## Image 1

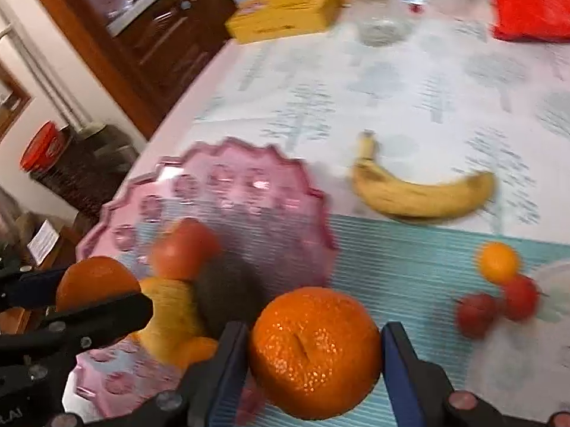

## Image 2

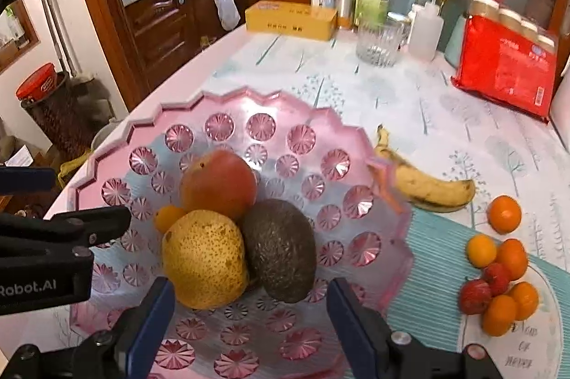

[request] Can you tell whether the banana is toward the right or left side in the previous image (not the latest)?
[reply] Right
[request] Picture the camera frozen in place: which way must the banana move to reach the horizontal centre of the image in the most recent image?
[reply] Left
